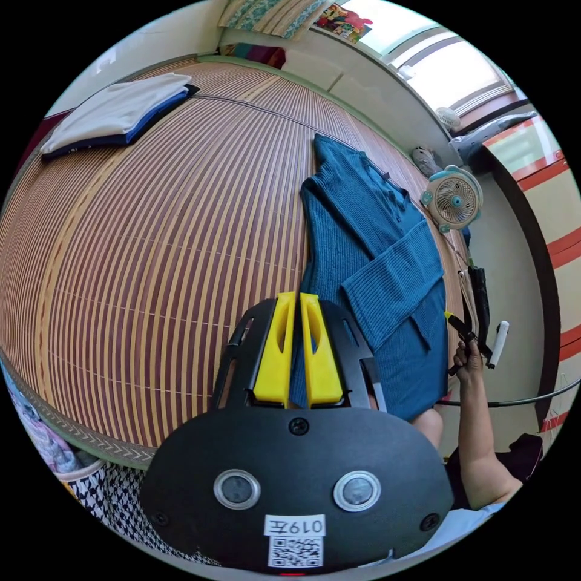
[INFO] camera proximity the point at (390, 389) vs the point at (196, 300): the point at (196, 300)
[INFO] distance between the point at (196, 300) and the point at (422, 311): 487 mm
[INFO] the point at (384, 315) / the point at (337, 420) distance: 287 mm
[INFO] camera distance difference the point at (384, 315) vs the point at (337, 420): 242 mm
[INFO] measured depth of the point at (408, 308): 321 mm
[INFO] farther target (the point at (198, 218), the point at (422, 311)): the point at (422, 311)
